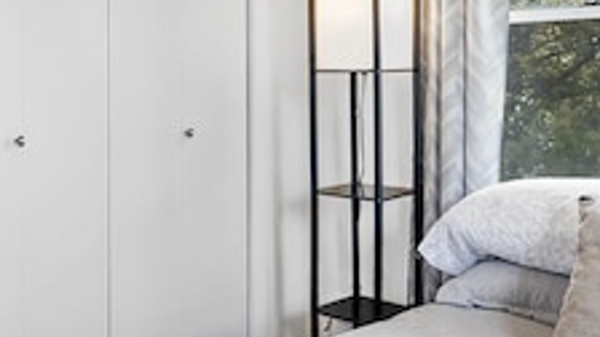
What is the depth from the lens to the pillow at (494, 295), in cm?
243.9
